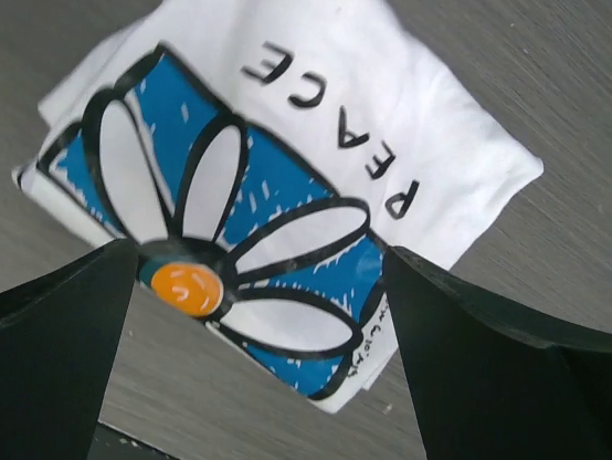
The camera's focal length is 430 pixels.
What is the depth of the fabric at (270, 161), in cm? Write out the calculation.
Physical size ~ 21.1 cm
Edges: (161, 298), (392, 11)
Apparent size = sqrt((392 - 161)**2 + (298 - 11)**2) = 368 px
Depth = focal length * physical size / apparent size = 430 * 21.1 / 368 = 24.7 cm
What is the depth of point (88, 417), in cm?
11.2
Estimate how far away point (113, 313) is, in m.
0.13
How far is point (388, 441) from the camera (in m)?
0.32
